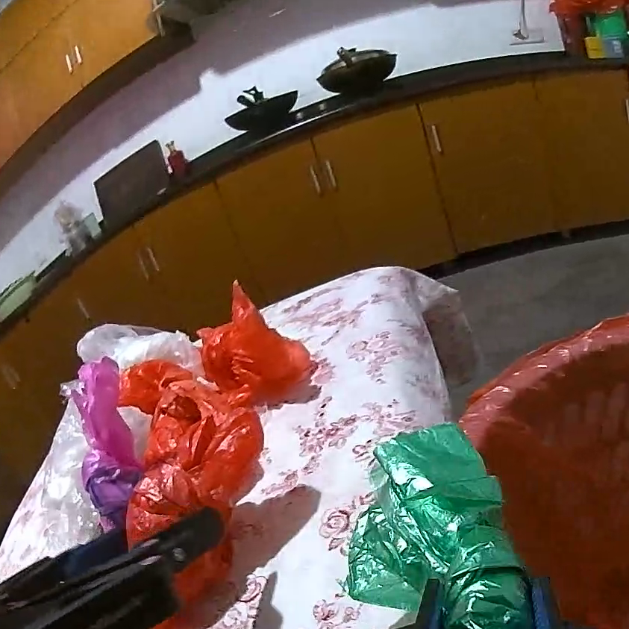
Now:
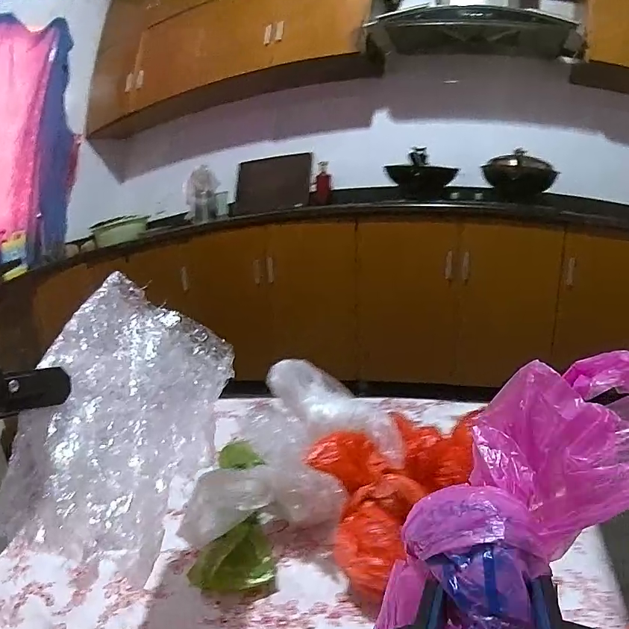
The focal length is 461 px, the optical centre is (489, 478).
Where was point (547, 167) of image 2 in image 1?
[380, 53]
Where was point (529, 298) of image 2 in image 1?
[405, 178]
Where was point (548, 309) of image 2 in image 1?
[428, 181]
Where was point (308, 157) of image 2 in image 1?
[154, 144]
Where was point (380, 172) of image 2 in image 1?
[226, 126]
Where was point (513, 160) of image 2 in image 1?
[342, 61]
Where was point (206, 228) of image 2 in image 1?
[84, 254]
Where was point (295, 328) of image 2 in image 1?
[198, 300]
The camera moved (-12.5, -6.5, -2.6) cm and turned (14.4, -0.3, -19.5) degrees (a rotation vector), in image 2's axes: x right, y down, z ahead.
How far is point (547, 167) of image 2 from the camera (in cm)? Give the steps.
Same point in image 1: (380, 53)
Lens distortion: too large to triangulate
Depth ≈ 149.5 cm
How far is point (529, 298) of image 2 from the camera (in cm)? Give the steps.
Same point in image 1: (405, 178)
Lens distortion: too large to triangulate
Depth ≈ 159.0 cm
